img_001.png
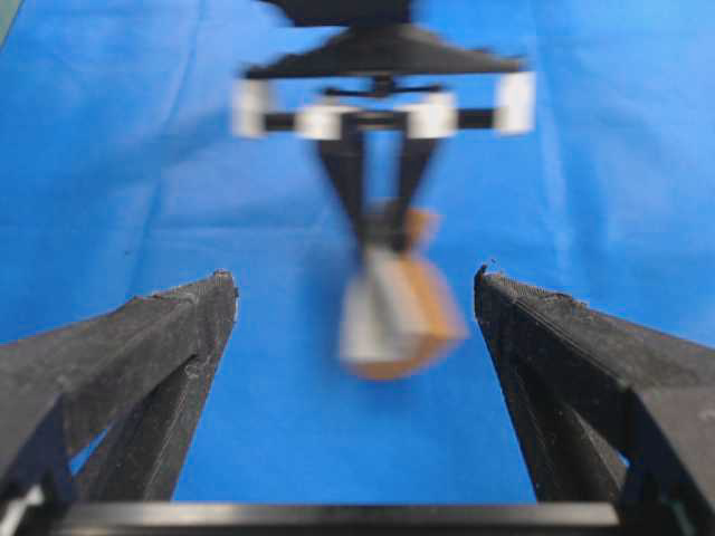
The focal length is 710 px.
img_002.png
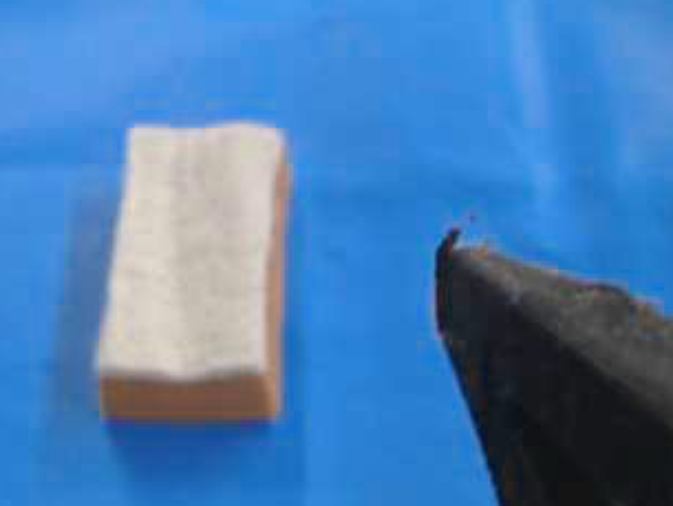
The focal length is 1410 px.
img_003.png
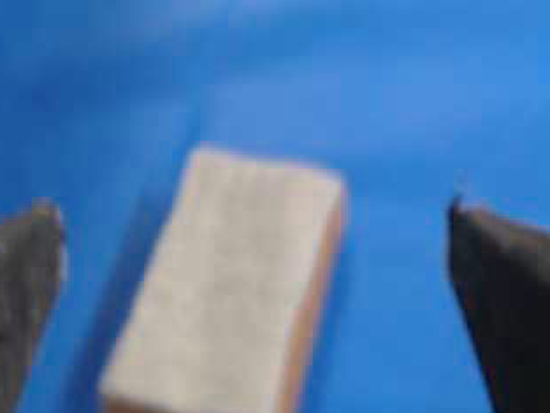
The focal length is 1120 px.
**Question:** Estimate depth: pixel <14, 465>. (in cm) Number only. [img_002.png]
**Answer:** 44.0

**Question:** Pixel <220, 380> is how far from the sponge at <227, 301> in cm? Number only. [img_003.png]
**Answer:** 2.7

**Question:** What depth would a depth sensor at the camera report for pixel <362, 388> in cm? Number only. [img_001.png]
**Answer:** 37.9

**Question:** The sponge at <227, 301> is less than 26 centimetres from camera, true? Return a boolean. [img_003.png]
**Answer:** False

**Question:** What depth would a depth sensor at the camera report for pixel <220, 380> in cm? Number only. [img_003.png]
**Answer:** 32.3

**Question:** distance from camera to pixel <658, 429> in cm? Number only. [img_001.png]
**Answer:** 8.7

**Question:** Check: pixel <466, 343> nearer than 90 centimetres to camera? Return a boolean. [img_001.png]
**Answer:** True

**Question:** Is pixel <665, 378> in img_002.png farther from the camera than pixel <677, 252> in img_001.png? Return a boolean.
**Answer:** False

